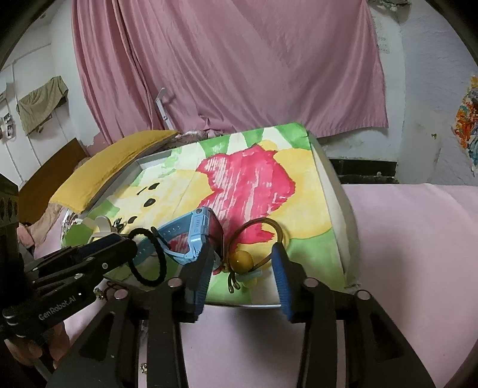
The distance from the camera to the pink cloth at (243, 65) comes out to 89cm.
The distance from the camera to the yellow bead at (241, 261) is 13cm.
